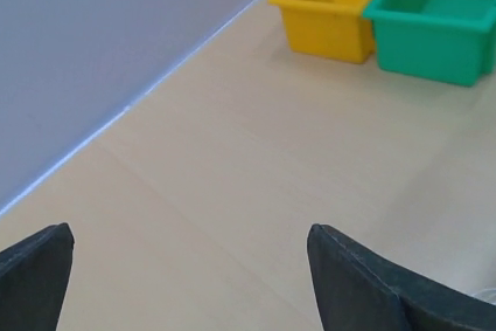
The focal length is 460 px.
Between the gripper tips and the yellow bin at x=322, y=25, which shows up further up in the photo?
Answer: the yellow bin at x=322, y=25
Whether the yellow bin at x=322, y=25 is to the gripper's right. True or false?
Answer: true
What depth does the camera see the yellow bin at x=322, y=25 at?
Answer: 514 mm
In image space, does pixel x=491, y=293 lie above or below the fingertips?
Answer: below
